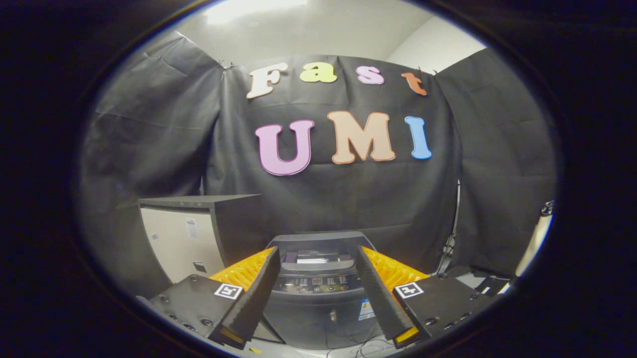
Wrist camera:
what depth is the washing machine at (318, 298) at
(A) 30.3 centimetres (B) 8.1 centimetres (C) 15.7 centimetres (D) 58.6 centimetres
A
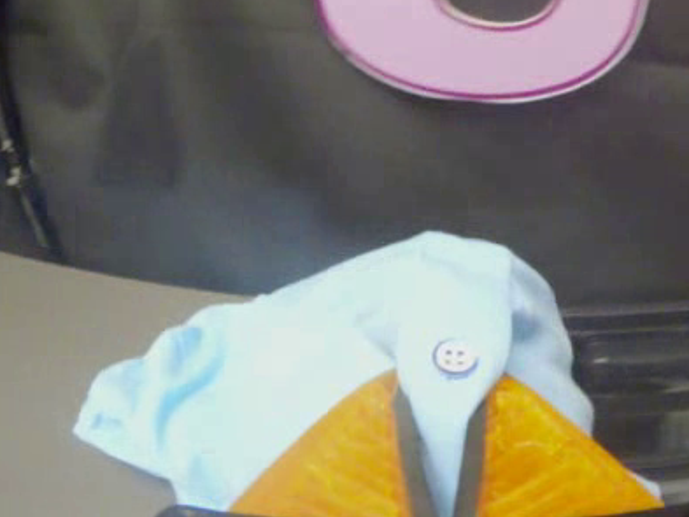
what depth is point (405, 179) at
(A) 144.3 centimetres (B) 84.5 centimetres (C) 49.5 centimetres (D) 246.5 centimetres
C
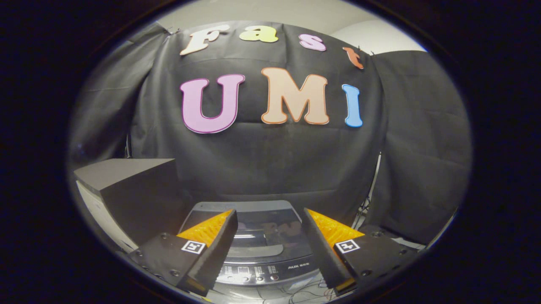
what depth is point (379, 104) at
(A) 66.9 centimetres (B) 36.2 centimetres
A
